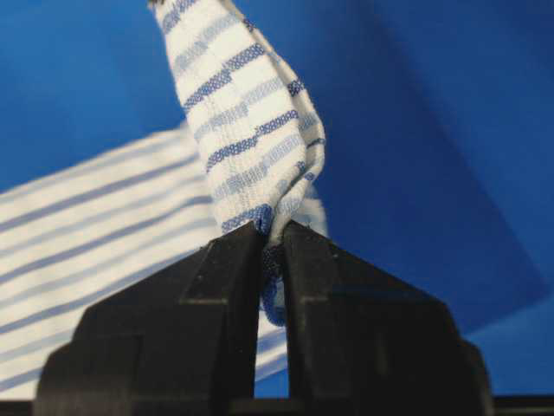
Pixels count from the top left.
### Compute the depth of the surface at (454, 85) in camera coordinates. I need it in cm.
29.8 cm.

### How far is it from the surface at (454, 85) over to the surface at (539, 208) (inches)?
approx 3.1 in

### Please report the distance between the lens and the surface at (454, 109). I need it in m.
That's 0.293 m.

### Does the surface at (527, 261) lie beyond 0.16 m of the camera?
yes

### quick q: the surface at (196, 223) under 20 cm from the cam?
no

